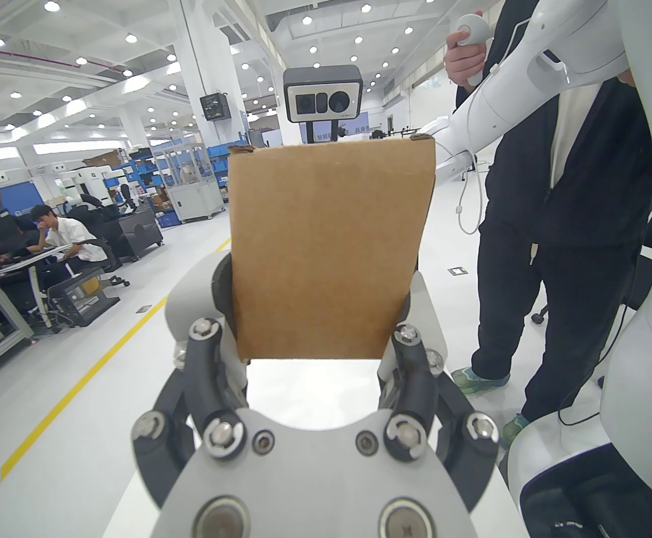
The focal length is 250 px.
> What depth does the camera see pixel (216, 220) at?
About 5357 millimeters
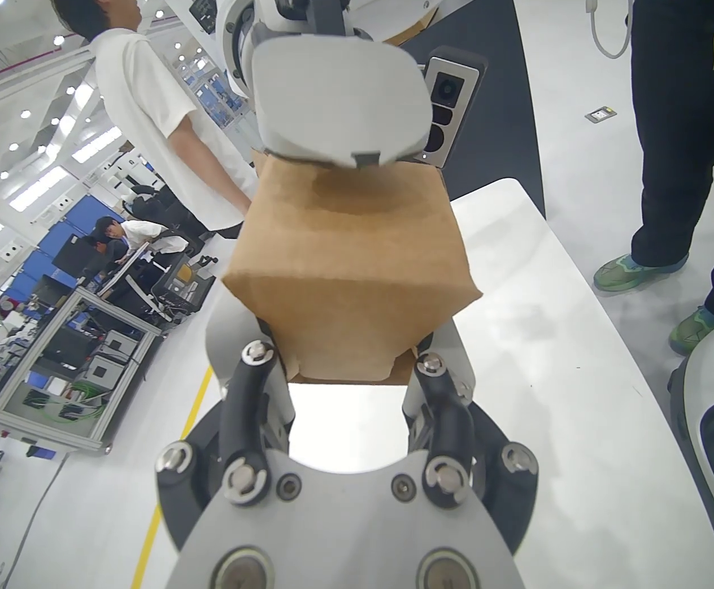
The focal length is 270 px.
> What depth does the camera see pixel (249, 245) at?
About 74 millimeters
